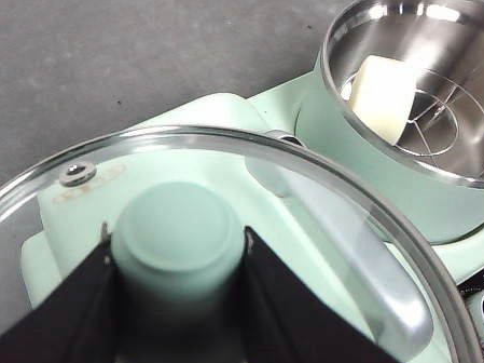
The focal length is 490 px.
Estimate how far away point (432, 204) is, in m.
0.29
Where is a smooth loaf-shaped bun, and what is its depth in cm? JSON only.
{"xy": [384, 96], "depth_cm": 31.7}
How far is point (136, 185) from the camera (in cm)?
17.9
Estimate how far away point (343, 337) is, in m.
0.07
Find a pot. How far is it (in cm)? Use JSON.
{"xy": [473, 31], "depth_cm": 34.5}
